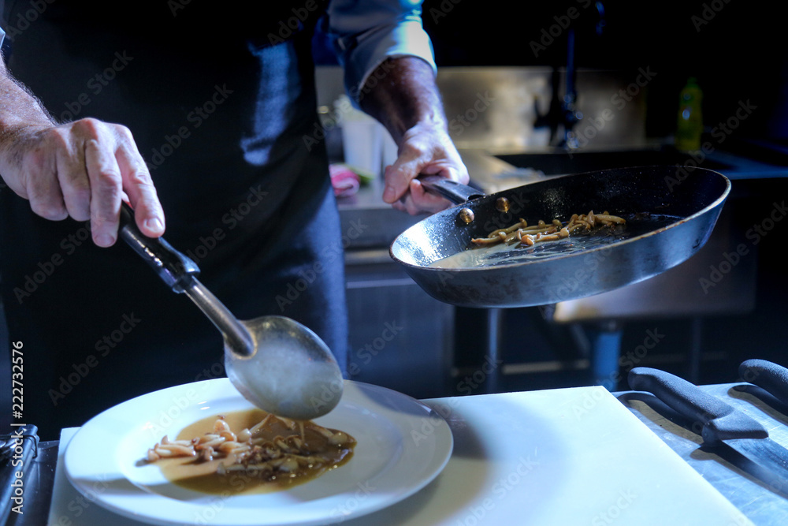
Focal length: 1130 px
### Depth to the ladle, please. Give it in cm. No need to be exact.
86

